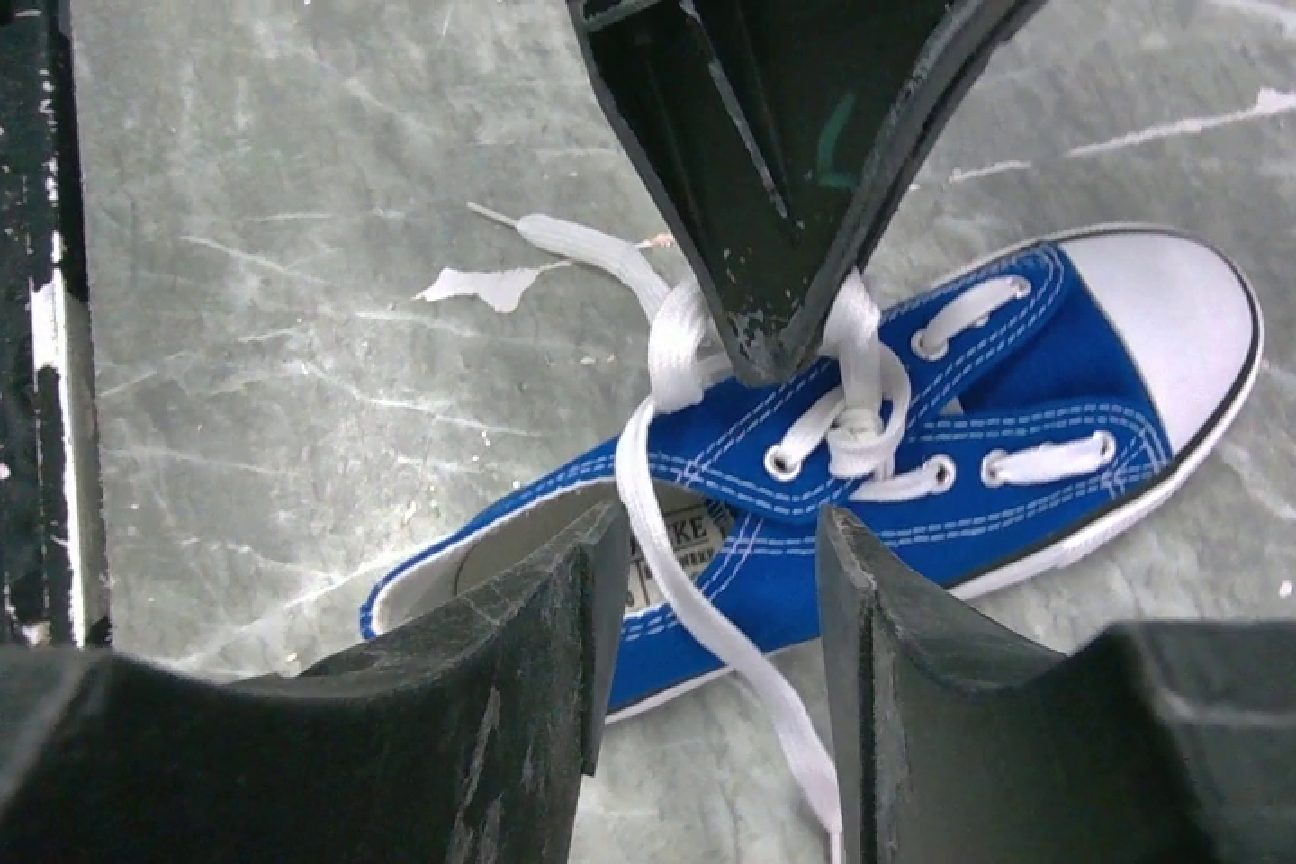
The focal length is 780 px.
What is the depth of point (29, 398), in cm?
24.0
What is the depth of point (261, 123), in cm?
26.7
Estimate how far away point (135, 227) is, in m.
0.256
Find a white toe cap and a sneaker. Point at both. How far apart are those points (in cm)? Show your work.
White toe cap: pixel (1167, 288), depth ≈ 21.8 cm
Sneaker: pixel (1008, 409), depth ≈ 20.2 cm
Difference across the image ≈ 6.1 cm
Depth difference = 21.8 - 20.2 = 1.6 cm
Distance = √(difference across the image² + depth difference²) = √(6.1² + 1.6²) = 6.3 cm
